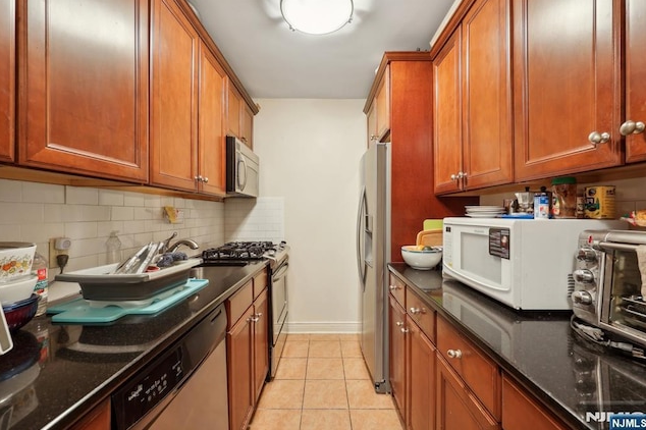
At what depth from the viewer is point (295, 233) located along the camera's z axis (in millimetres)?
3167

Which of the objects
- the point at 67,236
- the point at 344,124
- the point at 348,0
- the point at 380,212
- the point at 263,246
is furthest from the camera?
the point at 344,124

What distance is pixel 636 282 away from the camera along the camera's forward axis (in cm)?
77

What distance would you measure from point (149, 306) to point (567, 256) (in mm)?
1482

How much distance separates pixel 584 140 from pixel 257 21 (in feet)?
6.36

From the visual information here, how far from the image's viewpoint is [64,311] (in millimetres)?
989

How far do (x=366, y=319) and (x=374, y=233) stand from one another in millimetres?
765

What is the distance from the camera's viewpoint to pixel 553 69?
3.47ft

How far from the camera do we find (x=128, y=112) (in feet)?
3.86

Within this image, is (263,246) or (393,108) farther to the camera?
(263,246)

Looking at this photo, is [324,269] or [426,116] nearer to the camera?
[426,116]

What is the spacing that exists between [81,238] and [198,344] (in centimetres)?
81

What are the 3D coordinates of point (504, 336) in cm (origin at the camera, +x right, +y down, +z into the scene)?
(54, 36, 86)

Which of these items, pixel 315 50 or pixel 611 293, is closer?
pixel 611 293

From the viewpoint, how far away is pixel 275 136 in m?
3.17

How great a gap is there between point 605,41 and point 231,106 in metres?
2.24

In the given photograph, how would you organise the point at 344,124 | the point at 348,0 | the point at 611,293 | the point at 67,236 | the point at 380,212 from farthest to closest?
the point at 344,124
the point at 380,212
the point at 348,0
the point at 67,236
the point at 611,293

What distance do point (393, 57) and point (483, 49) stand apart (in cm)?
76

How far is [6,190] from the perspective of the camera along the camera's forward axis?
3.34 feet

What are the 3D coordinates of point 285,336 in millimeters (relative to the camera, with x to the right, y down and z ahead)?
(-381, 1247, 2991)

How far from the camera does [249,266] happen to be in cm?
193

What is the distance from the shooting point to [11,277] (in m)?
0.80

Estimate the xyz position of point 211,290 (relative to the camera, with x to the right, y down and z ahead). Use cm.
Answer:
(-51, 35, 133)
